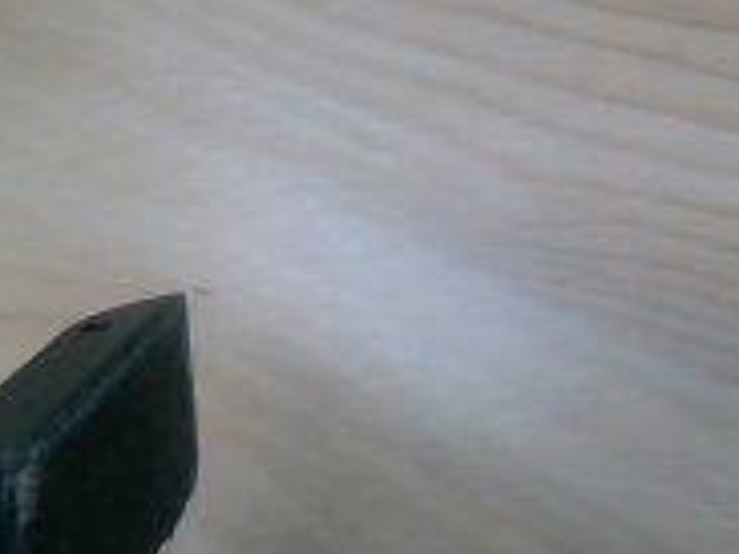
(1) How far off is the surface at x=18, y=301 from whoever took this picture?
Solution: About 15.2cm.
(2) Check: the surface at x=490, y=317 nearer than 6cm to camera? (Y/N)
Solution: N.
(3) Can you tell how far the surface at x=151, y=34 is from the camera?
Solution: About 18.0cm.
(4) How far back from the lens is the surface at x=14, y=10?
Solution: About 19.4cm.
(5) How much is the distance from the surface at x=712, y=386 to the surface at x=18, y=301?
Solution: About 11.2cm.
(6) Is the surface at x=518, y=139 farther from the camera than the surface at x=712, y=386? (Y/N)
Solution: Y.
